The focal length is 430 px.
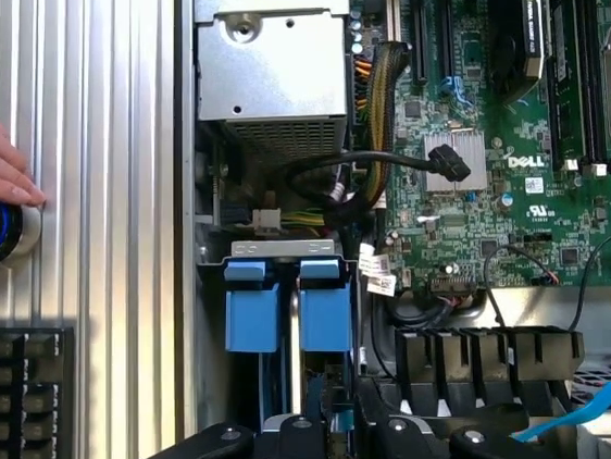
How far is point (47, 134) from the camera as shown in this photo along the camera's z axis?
0.36 metres

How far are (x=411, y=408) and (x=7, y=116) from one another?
1.287ft

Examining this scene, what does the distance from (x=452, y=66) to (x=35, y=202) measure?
344 millimetres

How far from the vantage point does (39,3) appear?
0.37 m

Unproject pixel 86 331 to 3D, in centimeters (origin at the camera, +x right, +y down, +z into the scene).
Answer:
(-17.9, 8.3, 34.7)

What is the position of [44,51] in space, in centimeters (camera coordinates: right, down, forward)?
(-22.7, -15.4, 36.7)

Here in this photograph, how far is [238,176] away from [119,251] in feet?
0.60

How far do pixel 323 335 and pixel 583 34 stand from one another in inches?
12.11

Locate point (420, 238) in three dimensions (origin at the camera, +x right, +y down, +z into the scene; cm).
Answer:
(8.6, 0.7, 31.9)

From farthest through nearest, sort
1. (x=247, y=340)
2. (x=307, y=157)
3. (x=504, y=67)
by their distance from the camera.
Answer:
(x=504, y=67) > (x=307, y=157) > (x=247, y=340)

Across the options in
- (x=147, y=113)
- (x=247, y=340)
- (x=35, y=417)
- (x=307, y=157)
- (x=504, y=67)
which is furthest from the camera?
(x=147, y=113)

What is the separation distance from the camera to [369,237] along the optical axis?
27.1 cm

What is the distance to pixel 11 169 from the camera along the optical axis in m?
0.32

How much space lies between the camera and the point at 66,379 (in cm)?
33.0

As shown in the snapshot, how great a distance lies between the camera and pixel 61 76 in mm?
365

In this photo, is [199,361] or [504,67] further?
[504,67]

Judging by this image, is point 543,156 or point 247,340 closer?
point 247,340

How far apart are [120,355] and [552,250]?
34.6 cm

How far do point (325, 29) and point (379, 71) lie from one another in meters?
0.07

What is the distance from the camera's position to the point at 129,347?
0.34 meters

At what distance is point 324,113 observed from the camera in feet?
0.59

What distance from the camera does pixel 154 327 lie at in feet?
1.13

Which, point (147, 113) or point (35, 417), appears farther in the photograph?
point (147, 113)
